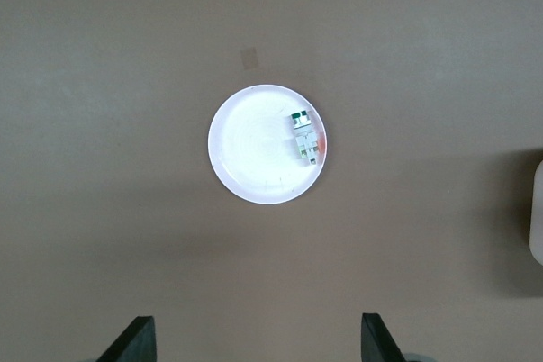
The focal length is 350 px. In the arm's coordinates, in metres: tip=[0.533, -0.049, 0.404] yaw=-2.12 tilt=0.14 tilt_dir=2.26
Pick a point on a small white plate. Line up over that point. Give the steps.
Small white plate: pixel (257, 161)
Spot straight below the gripper: (287, 173)
Gap right in the picture ~ -0.049 m
Gap up in the picture ~ 0.019 m
Picture right, in the arm's axes = (cos(yaw), sin(yaw)) = (cos(-2.12), sin(-2.12)) = (-0.522, -0.853)
Picture up, in the arm's axes = (-sin(yaw), cos(yaw)) = (0.853, -0.522)
Move = gap right * picture right + gap up * picture up = -0.049 * (-0.522, -0.853) + 0.019 * (0.853, -0.522) = (0.042, 0.032) m
Goal = tip + move = (0.533, -0.049) + (0.042, 0.032) = (0.575, -0.017) m
Length of the move = sqrt(0.042**2 + 0.032**2) = 0.053 m
Lined up to begin with (within 0.02 m)? 0.053 >= 0.02, so no
